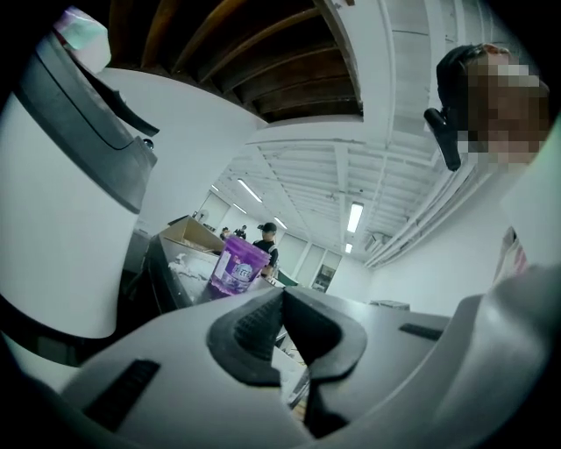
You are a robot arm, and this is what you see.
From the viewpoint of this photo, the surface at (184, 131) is ninety-two centimetres away.
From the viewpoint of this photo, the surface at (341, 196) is two hundred seventeen centimetres away.
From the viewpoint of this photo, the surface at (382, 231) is two hundred sixty-five centimetres away.
